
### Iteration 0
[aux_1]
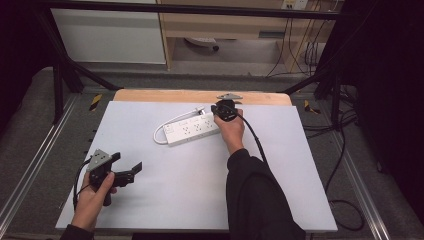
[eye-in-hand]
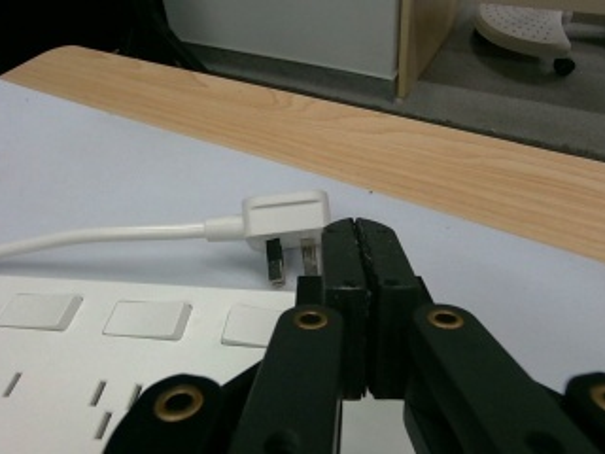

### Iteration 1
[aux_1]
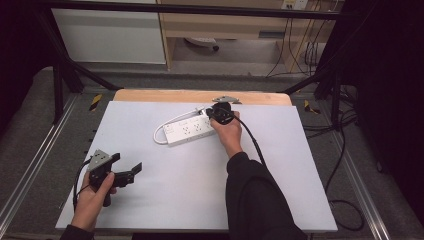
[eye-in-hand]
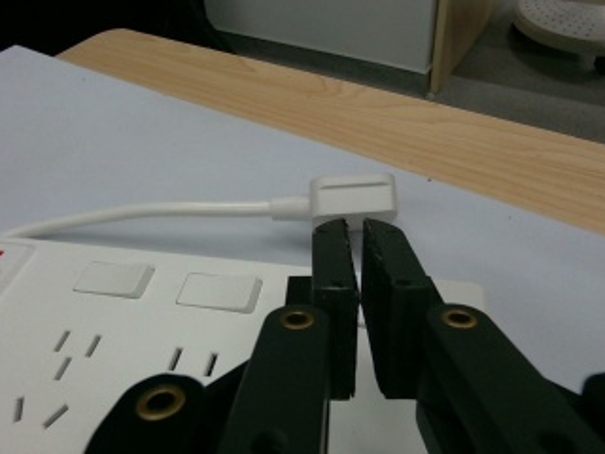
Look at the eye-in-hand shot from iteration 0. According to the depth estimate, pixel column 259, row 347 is 5.3 inches from the camera.
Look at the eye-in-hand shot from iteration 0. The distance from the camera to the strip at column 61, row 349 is 5.7 inches.
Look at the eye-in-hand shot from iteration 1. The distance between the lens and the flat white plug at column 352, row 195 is 6.4 inches.
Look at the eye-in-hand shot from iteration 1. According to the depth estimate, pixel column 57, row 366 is 5.5 inches from the camera.
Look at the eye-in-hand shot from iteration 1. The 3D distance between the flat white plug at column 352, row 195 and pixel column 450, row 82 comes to 55.3 inches.
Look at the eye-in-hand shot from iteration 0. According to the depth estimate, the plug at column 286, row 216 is 6.4 inches from the camera.
